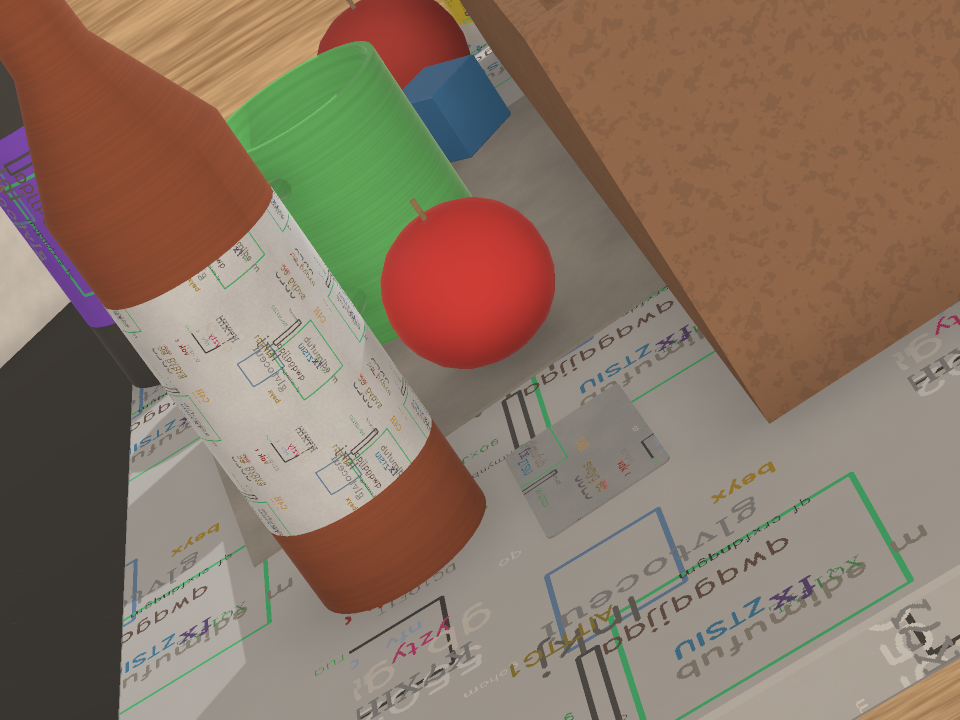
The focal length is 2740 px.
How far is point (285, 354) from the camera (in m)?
1.00
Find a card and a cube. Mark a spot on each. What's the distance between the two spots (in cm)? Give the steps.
Card: at (585, 460), depth: about 104.1 cm
Cube: at (457, 105), depth: about 140.3 cm
Gap in the image plane: about 17.6 cm
Depth gap = 140.3 - 104.1 = 36.2 cm
Straight-line distance = sqrt(gap in the image plane^2 + depth gap^2) = sqrt(17.6^2 + 36.2^2) = 40.3 cm
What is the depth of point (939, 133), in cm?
95.7
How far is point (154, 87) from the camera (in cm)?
98.1
